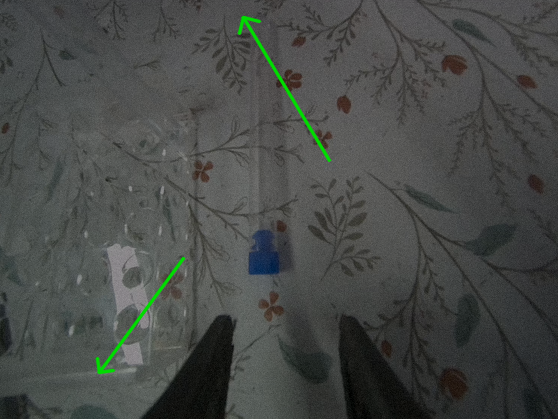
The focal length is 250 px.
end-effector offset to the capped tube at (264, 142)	left 1.1 centimeters, then up 3.9 centimeters, then forward 9.0 centimeters
